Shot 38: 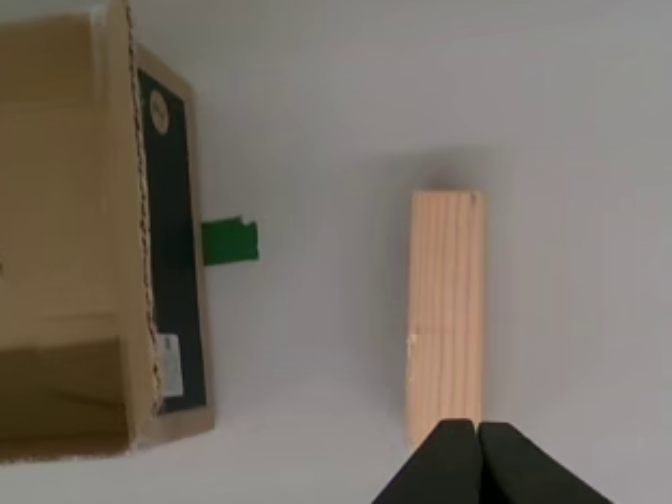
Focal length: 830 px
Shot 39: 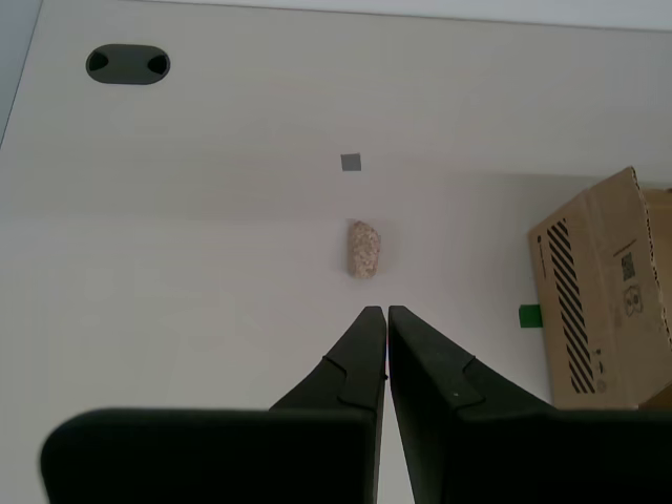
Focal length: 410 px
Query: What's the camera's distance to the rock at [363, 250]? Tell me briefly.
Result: The depth of the rock at [363, 250] is 41.6 centimetres.
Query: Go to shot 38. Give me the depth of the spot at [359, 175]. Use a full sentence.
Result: The spot at [359, 175] has a depth from the camera of 47.1 centimetres.
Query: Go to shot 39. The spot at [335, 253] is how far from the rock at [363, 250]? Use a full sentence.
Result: As the crow flies, the rock at [363, 250] to the spot at [335, 253] is 4.1 centimetres.
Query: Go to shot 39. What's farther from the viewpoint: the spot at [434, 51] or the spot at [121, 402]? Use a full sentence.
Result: Between the spot at [434, 51] and the spot at [121, 402], the greater distance from the camera belongs to the spot at [434, 51].
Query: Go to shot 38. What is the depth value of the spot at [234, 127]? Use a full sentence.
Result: The spot at [234, 127] has a depth from the camera of 48.9 centimetres.
